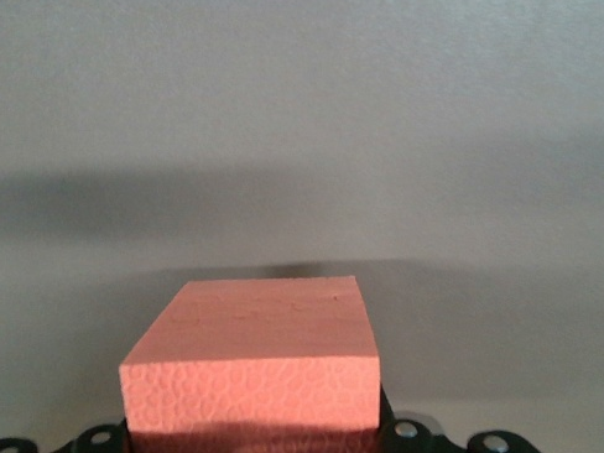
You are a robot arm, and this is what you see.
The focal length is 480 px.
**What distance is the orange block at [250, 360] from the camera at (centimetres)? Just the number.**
11

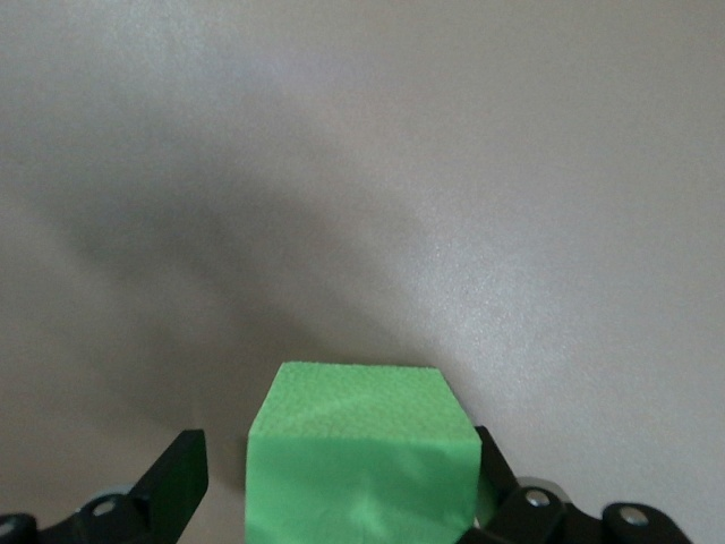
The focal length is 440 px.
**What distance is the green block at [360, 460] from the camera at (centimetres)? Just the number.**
11

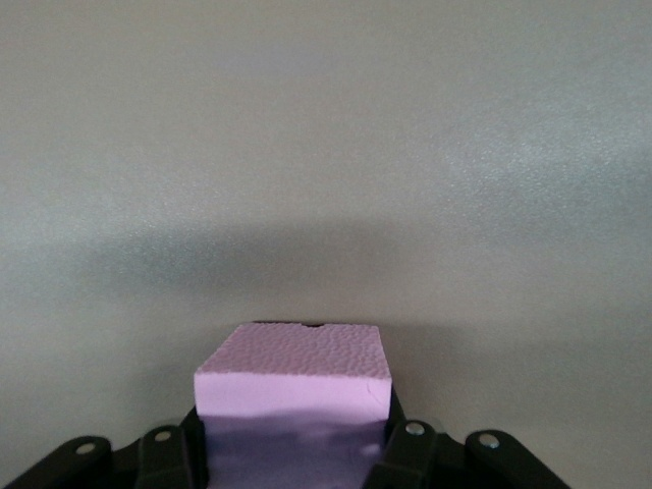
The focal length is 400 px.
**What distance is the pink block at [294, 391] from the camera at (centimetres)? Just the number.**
12

